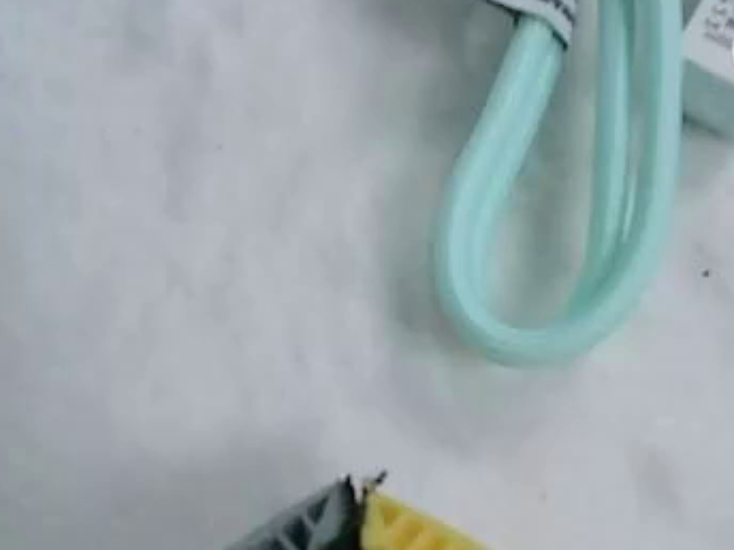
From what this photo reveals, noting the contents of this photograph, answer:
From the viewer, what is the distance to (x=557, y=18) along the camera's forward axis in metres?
0.133

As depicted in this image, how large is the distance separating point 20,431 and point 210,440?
0.029 metres

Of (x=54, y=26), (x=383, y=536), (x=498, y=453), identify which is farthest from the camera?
(x=54, y=26)

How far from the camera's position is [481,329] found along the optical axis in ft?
0.425

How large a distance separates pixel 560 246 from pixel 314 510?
0.172 ft

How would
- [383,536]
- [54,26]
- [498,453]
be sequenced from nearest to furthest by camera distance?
1. [383,536]
2. [498,453]
3. [54,26]

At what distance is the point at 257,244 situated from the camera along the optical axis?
0.486 ft

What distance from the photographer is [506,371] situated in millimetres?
137

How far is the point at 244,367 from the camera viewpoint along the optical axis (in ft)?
0.472

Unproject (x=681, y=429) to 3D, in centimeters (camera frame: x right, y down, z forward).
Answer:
(4.4, 2.2, 13.1)

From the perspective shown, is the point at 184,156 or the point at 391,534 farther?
the point at 184,156

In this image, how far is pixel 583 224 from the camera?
0.461 feet

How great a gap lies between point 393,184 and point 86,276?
0.162ft

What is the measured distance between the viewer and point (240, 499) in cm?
13.9

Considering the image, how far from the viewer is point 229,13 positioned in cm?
15.8

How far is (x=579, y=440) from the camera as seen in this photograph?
0.437 ft

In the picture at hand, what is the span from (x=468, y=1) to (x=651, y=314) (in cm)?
5.6

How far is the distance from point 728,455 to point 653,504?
0.012 m

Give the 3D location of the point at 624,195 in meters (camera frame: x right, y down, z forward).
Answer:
(0.035, -0.011, 0.132)

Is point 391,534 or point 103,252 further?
point 103,252

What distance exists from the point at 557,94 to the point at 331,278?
4.4 cm

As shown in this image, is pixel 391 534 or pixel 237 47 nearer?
pixel 391 534

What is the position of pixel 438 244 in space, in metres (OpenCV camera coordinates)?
(0.010, -0.004, 0.134)
